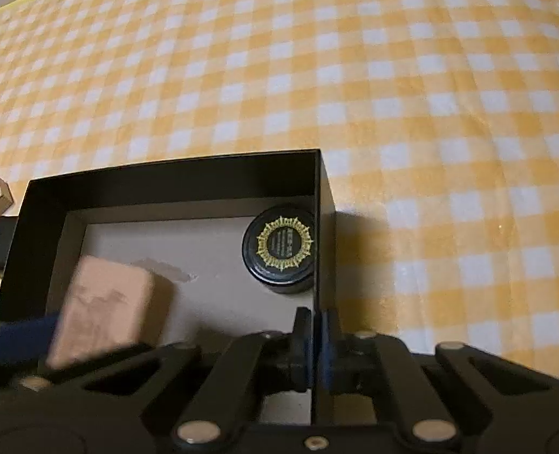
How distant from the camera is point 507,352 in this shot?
0.624 ft

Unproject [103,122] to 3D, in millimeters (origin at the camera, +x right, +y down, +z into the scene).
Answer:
(-165, -95, 340)

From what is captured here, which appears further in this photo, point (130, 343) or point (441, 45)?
point (441, 45)

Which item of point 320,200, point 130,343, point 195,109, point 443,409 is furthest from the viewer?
point 195,109

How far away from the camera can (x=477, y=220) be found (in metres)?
0.22

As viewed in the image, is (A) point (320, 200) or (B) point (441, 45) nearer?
(A) point (320, 200)

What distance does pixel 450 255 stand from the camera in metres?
0.22

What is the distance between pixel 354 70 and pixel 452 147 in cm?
9.9

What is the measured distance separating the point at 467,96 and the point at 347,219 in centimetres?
12.7

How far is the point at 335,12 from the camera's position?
31.7cm

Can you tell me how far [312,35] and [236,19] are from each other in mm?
88

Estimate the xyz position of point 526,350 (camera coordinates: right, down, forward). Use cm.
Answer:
(13.7, 7.1, 18.7)

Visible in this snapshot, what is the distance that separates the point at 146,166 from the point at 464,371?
192 mm

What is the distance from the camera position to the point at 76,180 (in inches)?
9.24

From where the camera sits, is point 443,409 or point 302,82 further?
point 302,82

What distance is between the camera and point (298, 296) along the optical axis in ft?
0.76

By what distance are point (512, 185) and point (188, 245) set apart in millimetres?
214

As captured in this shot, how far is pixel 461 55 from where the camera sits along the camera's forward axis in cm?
26.8

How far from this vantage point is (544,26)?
260mm

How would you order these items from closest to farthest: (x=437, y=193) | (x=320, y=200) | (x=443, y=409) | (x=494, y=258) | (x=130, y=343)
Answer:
(x=443, y=409), (x=130, y=343), (x=320, y=200), (x=494, y=258), (x=437, y=193)

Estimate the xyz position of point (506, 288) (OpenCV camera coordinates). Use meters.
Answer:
(0.129, 0.036, 0.202)

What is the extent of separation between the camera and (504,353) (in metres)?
0.19

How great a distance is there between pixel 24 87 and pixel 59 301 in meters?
0.30
